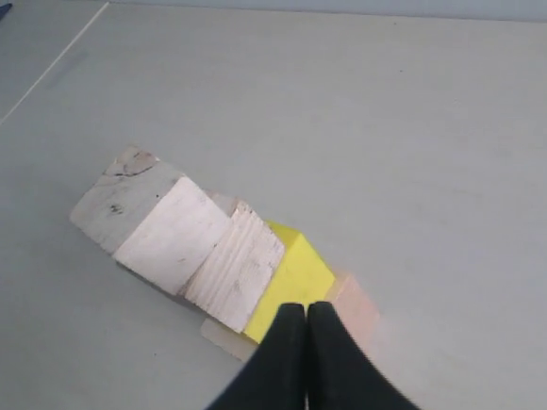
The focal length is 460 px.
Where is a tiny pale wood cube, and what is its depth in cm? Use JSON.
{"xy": [145, 212], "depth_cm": 17.7}
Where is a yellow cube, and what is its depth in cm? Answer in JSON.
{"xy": [303, 280], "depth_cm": 26.0}
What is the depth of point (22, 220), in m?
0.595
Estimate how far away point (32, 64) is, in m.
0.828
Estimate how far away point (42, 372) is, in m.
0.452
